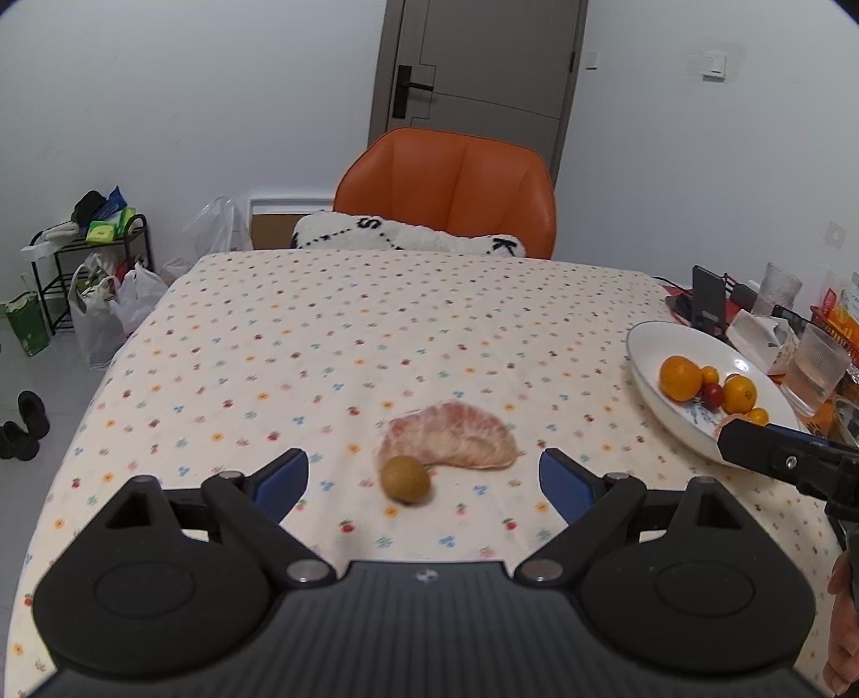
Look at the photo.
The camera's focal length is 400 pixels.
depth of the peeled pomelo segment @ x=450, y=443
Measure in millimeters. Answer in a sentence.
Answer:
From the viewpoint of this photo, the peeled pomelo segment @ x=450, y=443 is 239 millimeters away.
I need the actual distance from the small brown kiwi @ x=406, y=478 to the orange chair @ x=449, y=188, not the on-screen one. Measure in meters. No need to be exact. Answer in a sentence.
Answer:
Measured in 3D, the distance from the small brown kiwi @ x=406, y=478 to the orange chair @ x=449, y=188 is 0.77 meters.
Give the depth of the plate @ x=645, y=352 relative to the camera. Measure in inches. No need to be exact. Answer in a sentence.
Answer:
In camera coordinates, the plate @ x=645, y=352 has a depth of 14 inches.
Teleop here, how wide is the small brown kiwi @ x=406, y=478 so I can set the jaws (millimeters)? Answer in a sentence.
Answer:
The width across the small brown kiwi @ x=406, y=478 works out to 27 millimeters.
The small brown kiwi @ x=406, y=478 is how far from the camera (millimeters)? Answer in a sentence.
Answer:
The small brown kiwi @ x=406, y=478 has a depth from the camera of 203 millimeters.
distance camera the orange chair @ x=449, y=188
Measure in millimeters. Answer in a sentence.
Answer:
The distance between the lens and the orange chair @ x=449, y=188 is 831 millimeters.
